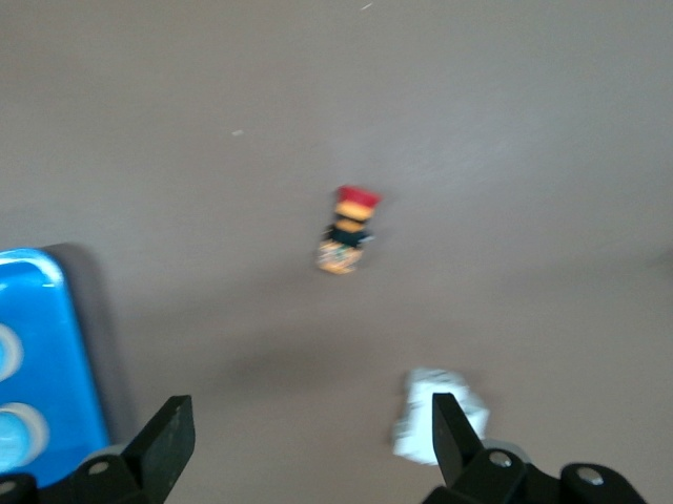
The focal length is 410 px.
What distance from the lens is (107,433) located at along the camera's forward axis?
42.9cm

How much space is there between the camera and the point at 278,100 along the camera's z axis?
386 mm

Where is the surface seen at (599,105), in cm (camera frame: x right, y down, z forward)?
(23.9, -13.6, 36.9)

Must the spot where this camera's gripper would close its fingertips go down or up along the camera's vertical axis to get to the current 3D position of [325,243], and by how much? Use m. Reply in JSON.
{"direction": "up", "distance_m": 0.069}

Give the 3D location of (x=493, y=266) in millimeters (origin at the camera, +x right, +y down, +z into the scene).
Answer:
(148, 12, 389)

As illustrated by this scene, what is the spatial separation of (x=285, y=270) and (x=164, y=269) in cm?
12.3

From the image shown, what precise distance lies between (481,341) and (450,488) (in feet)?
1.083

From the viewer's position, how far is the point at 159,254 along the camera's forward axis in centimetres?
40.6

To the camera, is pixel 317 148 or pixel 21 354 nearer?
pixel 317 148

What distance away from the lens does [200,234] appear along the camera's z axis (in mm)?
402

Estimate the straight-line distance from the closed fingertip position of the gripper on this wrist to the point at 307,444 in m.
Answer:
0.289

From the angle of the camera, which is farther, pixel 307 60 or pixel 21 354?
pixel 21 354

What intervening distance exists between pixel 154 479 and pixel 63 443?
41.9 centimetres

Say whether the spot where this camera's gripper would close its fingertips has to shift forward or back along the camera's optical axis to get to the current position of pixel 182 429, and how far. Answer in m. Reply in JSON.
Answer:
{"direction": "back", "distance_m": 0.024}

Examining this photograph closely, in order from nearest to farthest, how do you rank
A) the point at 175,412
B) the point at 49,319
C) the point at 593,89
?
the point at 175,412 → the point at 593,89 → the point at 49,319

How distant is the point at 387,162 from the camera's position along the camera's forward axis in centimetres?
38.5

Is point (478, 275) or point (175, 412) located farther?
point (478, 275)

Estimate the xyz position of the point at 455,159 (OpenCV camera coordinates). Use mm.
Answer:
(110, -89, 382)

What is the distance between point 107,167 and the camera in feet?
1.316

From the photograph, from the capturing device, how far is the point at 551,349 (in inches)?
15.45

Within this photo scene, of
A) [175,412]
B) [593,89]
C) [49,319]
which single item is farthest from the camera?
[49,319]

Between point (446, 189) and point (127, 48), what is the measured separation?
1.099ft

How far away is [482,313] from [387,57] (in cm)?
25.9

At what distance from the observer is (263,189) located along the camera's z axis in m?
0.394

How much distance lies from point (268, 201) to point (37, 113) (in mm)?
248

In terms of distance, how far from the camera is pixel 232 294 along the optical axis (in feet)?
1.333

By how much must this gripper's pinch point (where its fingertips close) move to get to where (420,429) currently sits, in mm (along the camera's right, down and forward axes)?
(85, 102, 208)
